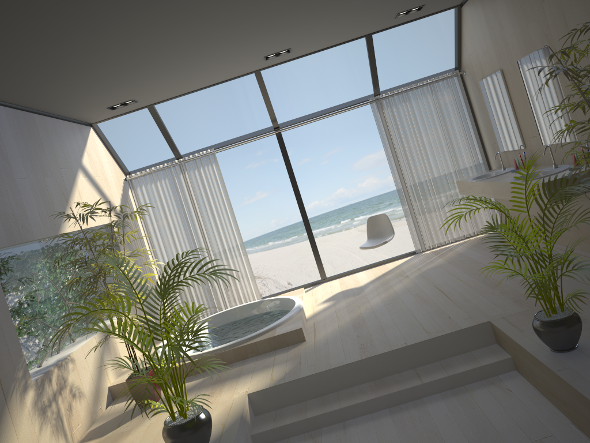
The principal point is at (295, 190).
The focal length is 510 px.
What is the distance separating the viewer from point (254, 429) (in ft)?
11.6

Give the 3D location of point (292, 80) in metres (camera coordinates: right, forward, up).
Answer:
(-0.07, 16.88, 3.65)

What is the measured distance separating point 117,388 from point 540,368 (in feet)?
11.5

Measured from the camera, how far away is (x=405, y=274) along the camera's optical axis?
18.9 ft

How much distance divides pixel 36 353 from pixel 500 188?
429cm

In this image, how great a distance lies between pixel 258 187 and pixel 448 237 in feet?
35.5

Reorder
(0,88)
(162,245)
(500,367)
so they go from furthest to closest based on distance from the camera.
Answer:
1. (162,245)
2. (0,88)
3. (500,367)

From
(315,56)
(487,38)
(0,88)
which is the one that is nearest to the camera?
(0,88)

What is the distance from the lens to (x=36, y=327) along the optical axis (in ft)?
12.8

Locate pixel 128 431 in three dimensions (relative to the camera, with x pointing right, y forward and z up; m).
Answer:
(-1.22, 3.74, -1.76)

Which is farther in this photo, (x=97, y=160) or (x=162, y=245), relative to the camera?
(x=162, y=245)

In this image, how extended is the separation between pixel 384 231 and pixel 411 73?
11108mm

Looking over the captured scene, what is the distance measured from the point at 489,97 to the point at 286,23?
105 inches

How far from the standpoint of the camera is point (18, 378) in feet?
11.3

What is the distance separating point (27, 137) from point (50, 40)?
1480mm

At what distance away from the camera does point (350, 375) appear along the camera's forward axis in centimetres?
370

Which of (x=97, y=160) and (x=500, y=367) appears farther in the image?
(x=97, y=160)

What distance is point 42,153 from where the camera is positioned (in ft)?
15.5

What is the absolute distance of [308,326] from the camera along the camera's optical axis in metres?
4.95

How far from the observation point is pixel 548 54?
440 cm

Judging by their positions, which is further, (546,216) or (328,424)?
(328,424)

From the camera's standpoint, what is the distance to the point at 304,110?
16.9m

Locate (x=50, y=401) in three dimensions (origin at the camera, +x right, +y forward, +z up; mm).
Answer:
(-1774, 3700, -1528)
